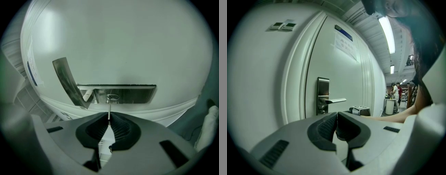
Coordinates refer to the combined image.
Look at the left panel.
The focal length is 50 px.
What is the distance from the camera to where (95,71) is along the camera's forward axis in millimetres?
126

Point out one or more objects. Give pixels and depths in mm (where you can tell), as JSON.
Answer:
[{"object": "handle", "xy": [68, 82], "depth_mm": 79}, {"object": "thin key", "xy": [108, 111]}, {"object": "plate", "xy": [136, 94], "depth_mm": 138}, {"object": "keyhole", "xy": [112, 97], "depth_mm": 154}]

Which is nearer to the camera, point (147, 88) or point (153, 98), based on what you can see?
point (147, 88)

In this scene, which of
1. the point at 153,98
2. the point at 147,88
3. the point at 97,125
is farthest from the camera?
the point at 153,98

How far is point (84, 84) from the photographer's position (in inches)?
6.05

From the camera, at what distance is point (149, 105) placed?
0.562 ft

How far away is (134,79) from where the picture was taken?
12.5 cm

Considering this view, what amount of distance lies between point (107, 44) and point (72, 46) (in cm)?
9.3

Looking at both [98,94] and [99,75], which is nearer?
[99,75]

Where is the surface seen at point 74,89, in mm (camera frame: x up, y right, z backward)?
(-5, -71, -92)

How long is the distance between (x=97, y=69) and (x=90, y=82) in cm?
4.5

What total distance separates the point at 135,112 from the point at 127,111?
4.3 cm

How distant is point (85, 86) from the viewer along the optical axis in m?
0.151

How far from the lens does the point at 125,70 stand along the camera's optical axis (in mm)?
115

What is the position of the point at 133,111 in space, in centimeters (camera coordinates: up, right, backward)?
(-10.8, 10.2, -20.4)

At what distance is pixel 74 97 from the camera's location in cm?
9.4

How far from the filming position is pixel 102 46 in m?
0.093

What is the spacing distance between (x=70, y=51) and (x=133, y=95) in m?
0.214
